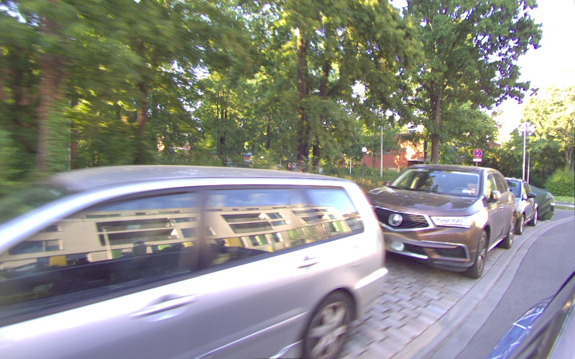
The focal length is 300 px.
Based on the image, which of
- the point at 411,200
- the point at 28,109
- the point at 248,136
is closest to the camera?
the point at 411,200

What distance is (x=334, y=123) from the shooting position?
8442 mm

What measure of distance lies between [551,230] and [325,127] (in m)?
7.30

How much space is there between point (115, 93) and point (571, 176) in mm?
35480

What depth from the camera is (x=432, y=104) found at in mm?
14541

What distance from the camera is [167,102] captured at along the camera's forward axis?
7.89 meters

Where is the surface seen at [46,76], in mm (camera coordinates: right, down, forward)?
(-3374, -1367, 4236)

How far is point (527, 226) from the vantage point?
9215 millimetres

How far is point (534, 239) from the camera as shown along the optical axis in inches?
287

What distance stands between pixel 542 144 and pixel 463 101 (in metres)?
18.6

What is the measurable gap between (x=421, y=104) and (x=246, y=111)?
987 cm

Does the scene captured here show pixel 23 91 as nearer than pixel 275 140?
Yes

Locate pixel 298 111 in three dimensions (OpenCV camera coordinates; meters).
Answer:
(0.43, -1.79, 8.55)

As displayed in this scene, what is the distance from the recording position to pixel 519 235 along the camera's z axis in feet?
25.1

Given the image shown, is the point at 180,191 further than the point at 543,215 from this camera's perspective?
No

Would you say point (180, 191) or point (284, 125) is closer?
point (180, 191)

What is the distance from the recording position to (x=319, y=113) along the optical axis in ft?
24.7

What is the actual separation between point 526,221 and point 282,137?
7183mm

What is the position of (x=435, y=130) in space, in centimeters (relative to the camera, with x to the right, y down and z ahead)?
(696, -199, 1359)

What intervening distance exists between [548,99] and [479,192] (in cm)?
3650

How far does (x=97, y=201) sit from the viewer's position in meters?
1.36

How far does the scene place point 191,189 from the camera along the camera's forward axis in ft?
5.52

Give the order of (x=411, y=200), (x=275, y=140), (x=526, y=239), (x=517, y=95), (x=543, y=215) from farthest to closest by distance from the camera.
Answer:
(x=517, y=95)
(x=543, y=215)
(x=275, y=140)
(x=526, y=239)
(x=411, y=200)
